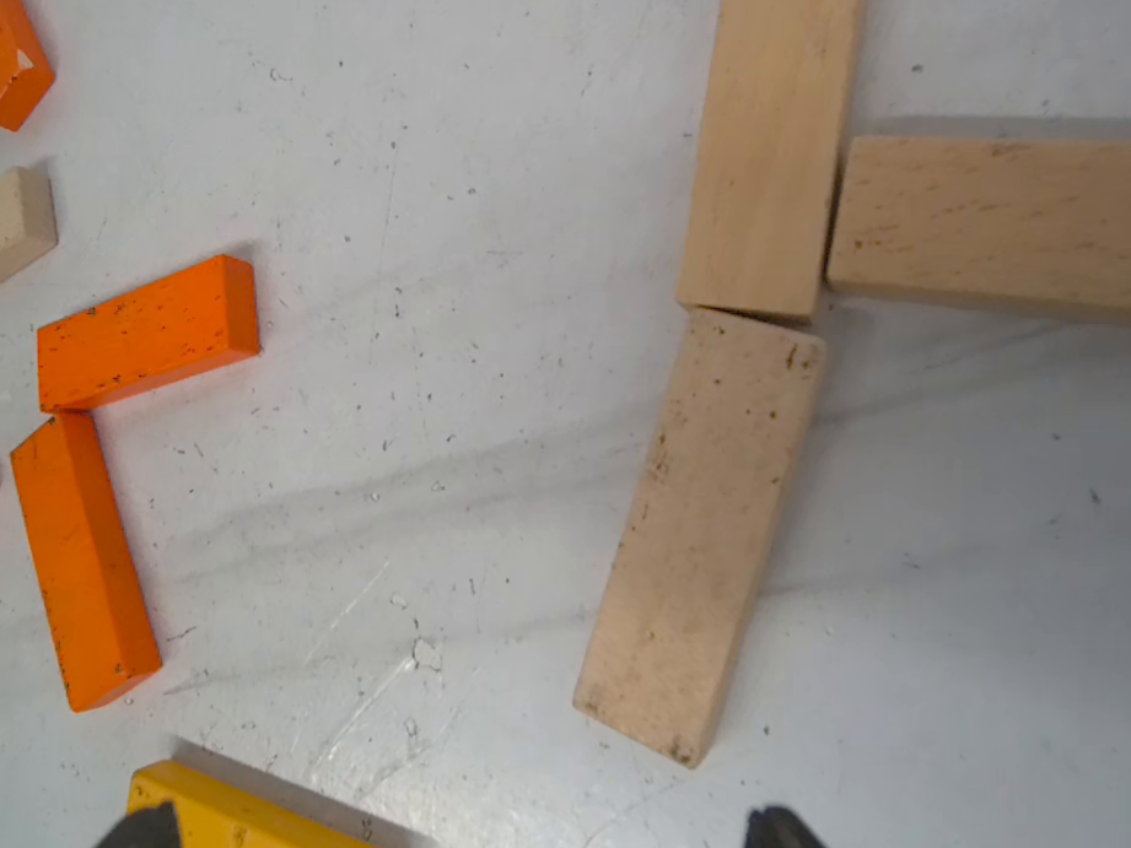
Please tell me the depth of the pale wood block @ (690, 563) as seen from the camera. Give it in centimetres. 17.8 centimetres
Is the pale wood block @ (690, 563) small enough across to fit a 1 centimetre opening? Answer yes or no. no
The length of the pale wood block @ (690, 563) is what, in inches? 3.5 inches
